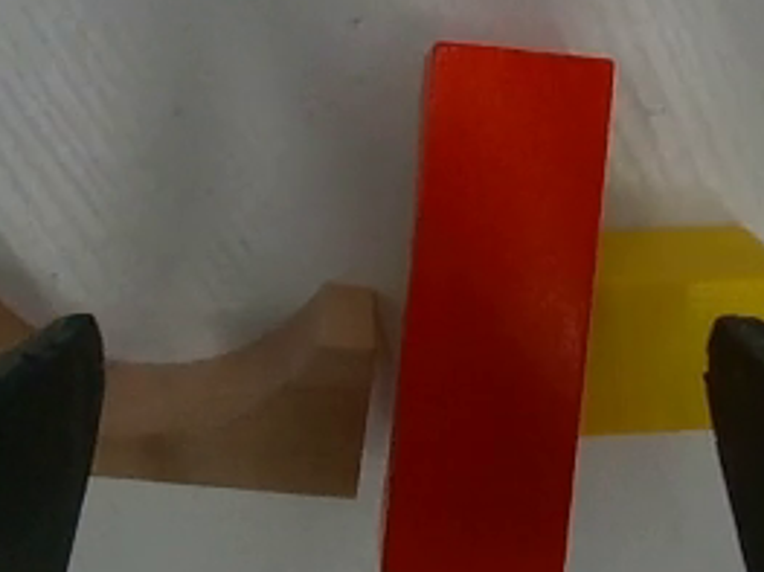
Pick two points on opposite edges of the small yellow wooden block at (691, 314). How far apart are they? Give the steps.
True span ≈ 3.2 cm
Edges: (691, 227), (691, 428)
Span in pixels = 428 − 227 = 201 px
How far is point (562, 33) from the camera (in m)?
0.176
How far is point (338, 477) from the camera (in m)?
0.178
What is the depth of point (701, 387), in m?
0.168
